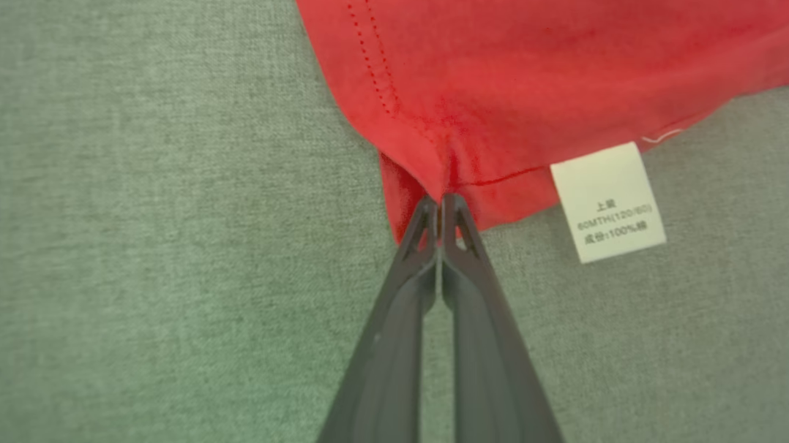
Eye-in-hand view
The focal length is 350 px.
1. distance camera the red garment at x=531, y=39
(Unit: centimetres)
11.8
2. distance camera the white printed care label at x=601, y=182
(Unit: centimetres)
11.0
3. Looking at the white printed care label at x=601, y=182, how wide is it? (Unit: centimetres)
2.6
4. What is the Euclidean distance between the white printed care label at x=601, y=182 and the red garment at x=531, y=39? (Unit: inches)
2.1
